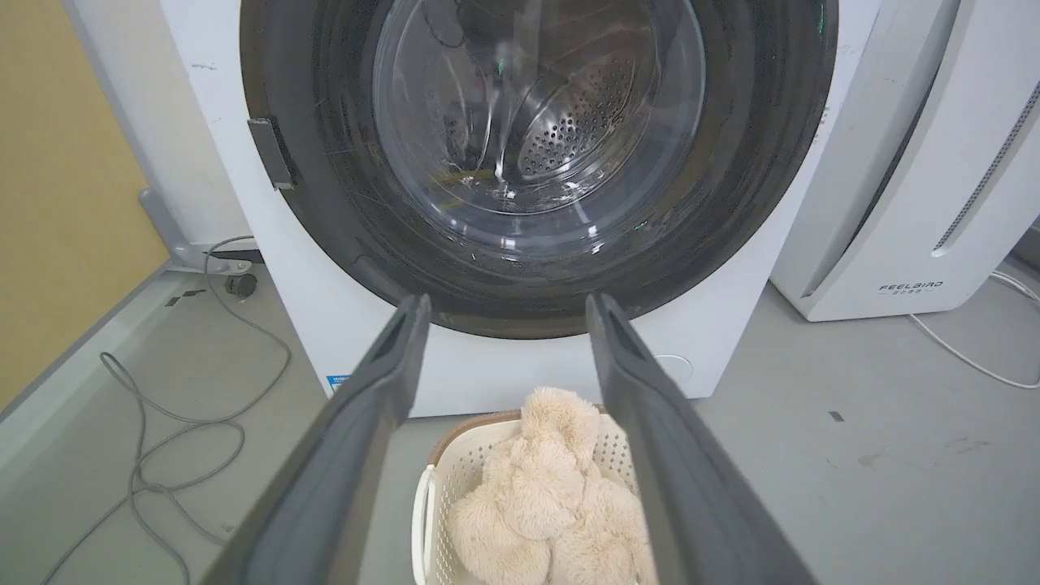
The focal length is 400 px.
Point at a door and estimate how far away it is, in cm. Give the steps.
Position in the image: (326, 202)
Edges: (288, 169), (797, 169)
Apparent size = 797 - 288 = 509 px
True size ~ 46.2 cm
Depth = focal length * true size / apparent size = 400 * 46.2 / 509 = 36.3 cm
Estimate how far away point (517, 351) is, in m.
0.548
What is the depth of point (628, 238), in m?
0.423
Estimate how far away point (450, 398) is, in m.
0.603
